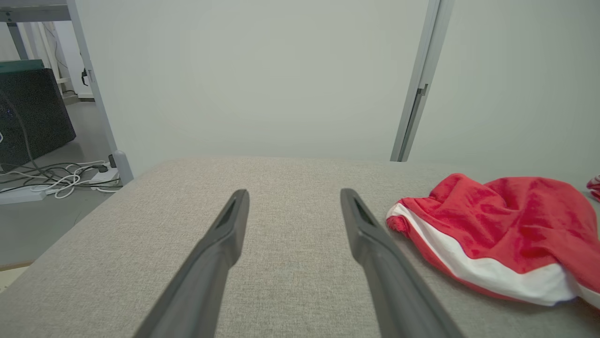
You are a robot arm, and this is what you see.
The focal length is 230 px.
Query: Camera distance of the spot at pixel (340,49) in mm?
Result: ~666 millimeters.
Query: Based on this photo, what's the distance between the spot at pixel (290,51) and the spot at pixel (264,65) in mm?
Result: ~87 millimeters.
Query: what's the real distance the spot at pixel (340,49) to the spot at pixel (490,212)
Use mm.
Result: ~593 millimeters.
Query: The spot at pixel (556,140) closer than the spot at pixel (188,197)?
Result: No.
Query: how much farther is the spot at pixel (555,161) compared to the spot at pixel (490,212)
Use mm.
Result: ~559 millimeters.
Query: Distance of the spot at pixel (264,65) from the lens in mm?
Result: ~691 millimeters.
